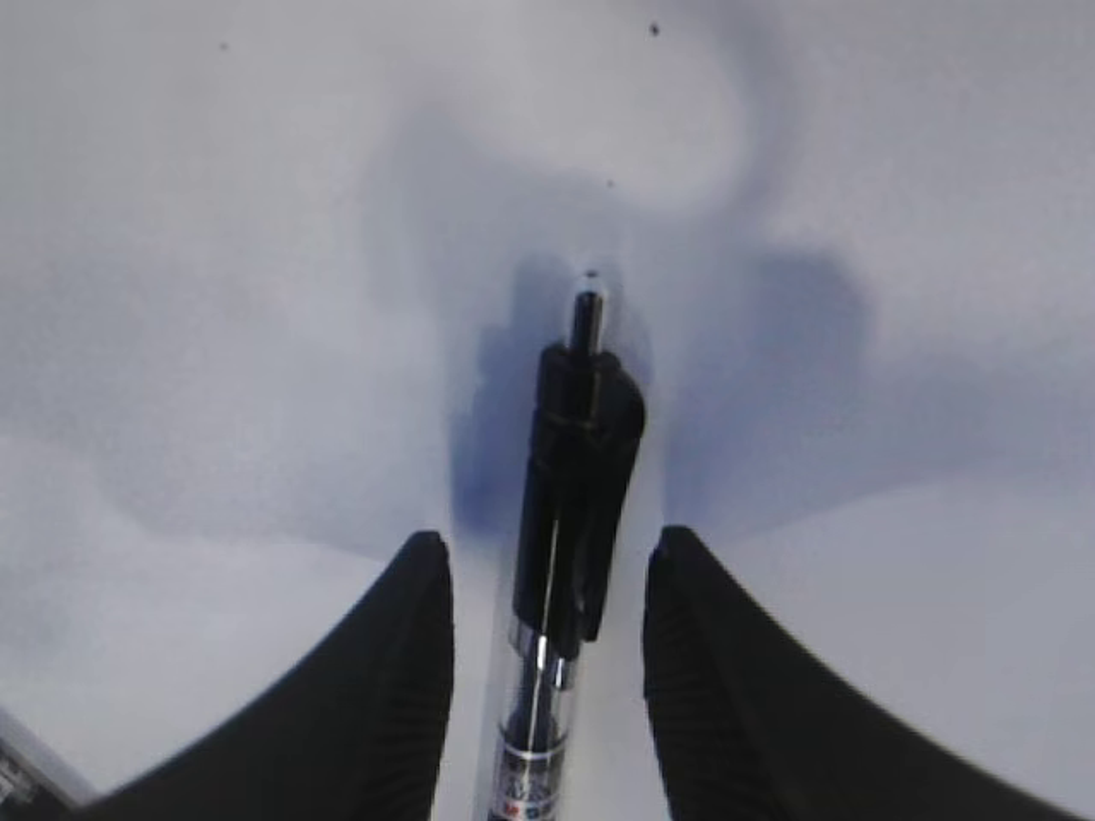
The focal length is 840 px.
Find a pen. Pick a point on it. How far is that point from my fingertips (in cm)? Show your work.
Where the fingertips would meet: pixel (542, 553), depth ≈ 12.1 cm
Pen: pixel (591, 411), depth ≈ 11.6 cm
Forward = object depth - fingertip depth = 11.6 - 12.1 = -0.5 cm
Right of the fingertips ≈ 0.7 cm
Down from the fingertips ≈ -2.1 cm
Distance = √(forward² + right² + down²) = √((-0.5)² + 0.7² + (-2.1)²) = 2.3 cm
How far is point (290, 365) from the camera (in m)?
0.125
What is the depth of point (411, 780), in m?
0.091
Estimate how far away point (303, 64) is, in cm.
11.0
